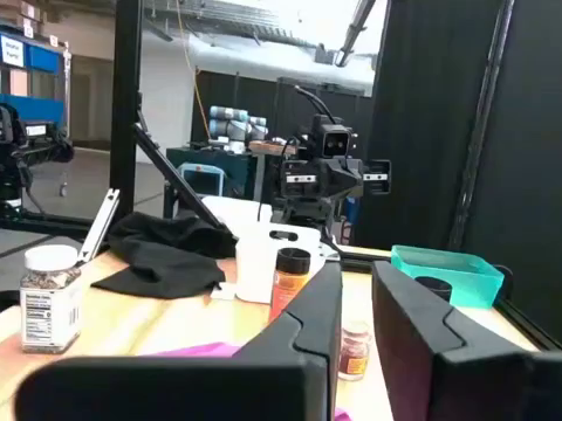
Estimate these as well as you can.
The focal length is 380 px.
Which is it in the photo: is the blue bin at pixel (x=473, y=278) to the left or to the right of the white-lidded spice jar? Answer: Right
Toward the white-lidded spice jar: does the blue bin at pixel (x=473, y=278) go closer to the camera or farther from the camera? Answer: Closer
